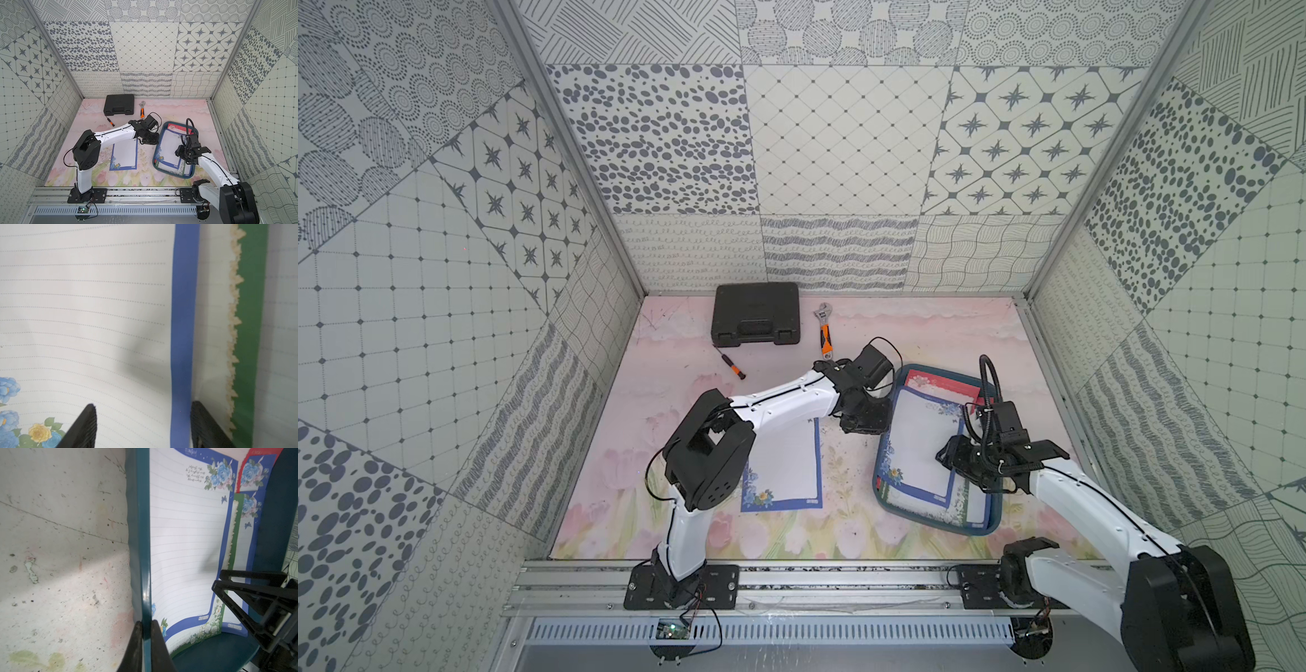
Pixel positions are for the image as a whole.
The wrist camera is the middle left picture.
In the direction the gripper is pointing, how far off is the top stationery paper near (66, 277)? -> 43 mm
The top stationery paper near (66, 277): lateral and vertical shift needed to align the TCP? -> 46 mm left, 55 mm up
